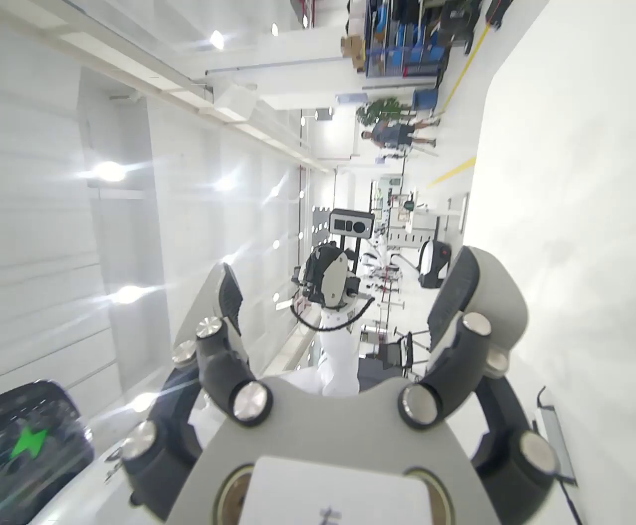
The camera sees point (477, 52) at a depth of 2.73 m.
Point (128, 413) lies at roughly 3.64 m from the camera.
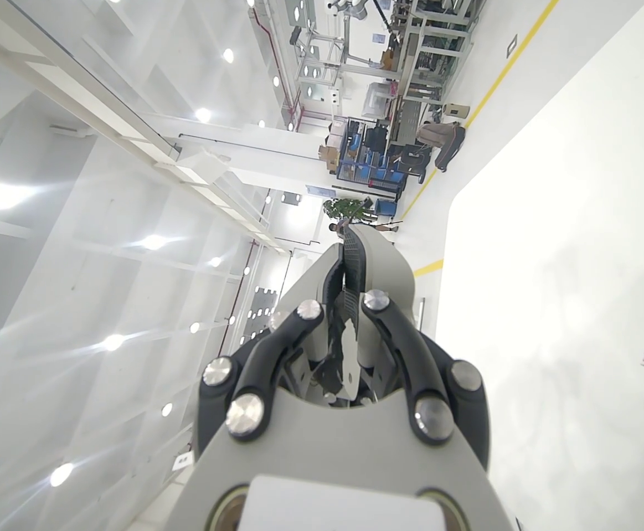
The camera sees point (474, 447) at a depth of 0.06 m.
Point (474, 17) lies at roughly 2.36 m from the camera.
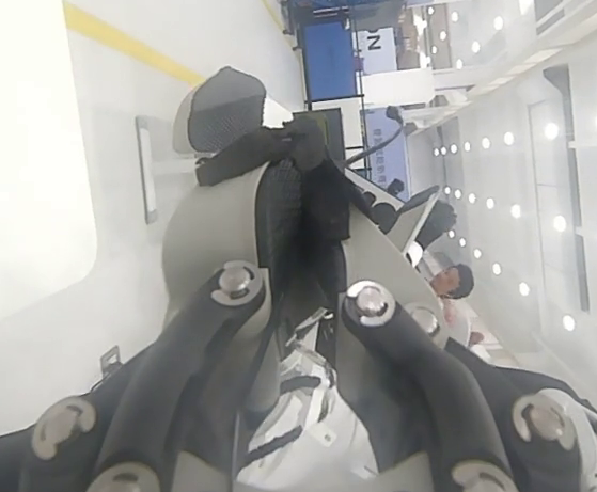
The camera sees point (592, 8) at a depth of 4.78 m.
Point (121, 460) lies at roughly 0.07 m from the camera.
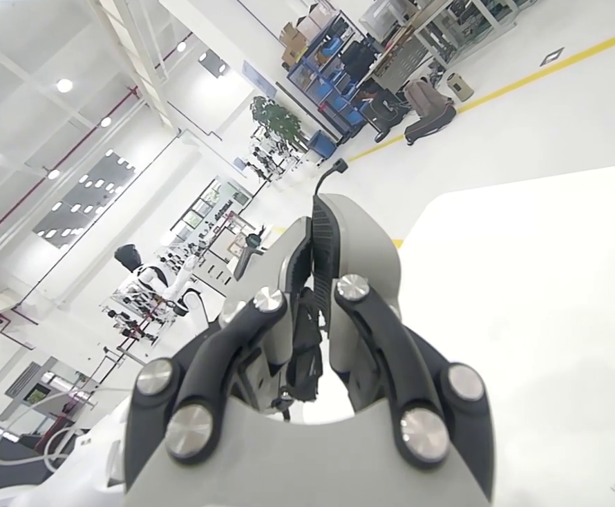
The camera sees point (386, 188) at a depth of 2.73 m.
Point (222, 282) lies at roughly 3.67 m from the camera.
